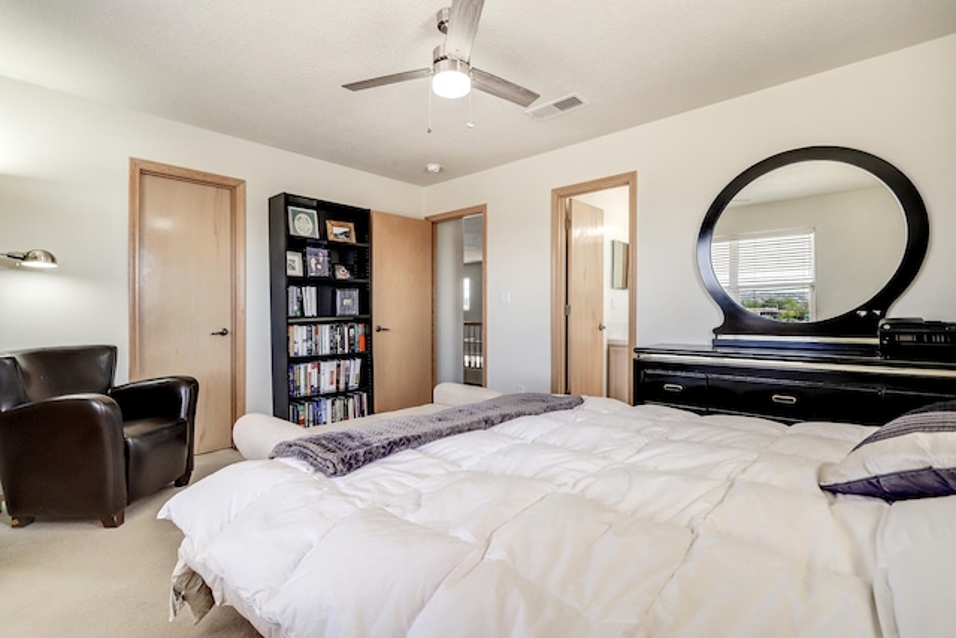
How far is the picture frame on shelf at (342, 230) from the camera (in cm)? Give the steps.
Opposite edges: (326, 231), (355, 231)
Physical span ≈ 26.6 cm
Span in the image = 355 - 326 = 29 px
Focal length ≈ 450 px
Depth = focal length * physical span / span in the image = 450 * 26.6 / 29 = 412.8 cm
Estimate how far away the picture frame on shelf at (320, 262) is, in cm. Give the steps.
Opposite edges: (319, 248), (319, 276)
Physical span ≈ 25.3 cm
Span in the image = 276 - 248 = 28 px
Depth = focal length * physical span / span in the image = 450 * 25.3 / 28 = 406.6 cm
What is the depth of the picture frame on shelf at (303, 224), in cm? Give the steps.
Opposite edges: (303, 207), (303, 237)
Physical span ≈ 25.8 cm
Span in the image = 237 - 207 = 30 px
Depth = focal length * physical span / span in the image = 450 * 25.8 / 30 = 387.0 cm
